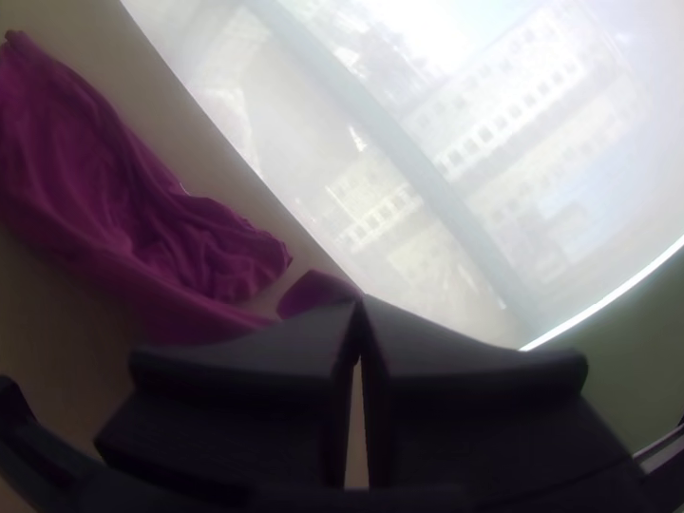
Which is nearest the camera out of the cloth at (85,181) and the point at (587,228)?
cloth at (85,181)
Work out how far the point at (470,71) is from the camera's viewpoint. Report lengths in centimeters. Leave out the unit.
55.0
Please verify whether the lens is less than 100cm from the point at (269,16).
yes
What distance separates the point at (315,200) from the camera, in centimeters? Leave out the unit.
79.3
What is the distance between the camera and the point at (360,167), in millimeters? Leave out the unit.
723
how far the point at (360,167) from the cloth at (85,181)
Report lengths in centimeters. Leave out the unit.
56.8
